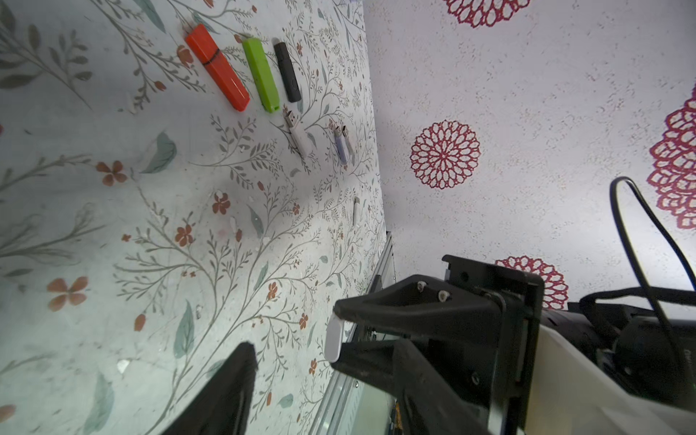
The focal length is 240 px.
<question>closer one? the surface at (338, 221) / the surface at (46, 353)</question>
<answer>the surface at (46, 353)</answer>
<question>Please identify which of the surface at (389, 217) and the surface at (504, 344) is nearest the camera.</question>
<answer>The surface at (504, 344).</answer>
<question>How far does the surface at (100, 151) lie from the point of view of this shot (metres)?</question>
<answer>About 0.118 m from the camera.</answer>
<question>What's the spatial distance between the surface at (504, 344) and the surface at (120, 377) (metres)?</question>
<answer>My estimate is 0.190 m.</answer>
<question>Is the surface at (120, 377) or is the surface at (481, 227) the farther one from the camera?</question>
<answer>The surface at (481, 227) sits farther back.</answer>
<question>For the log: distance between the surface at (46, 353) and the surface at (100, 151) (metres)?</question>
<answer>Around 0.084 m, point to point.</answer>
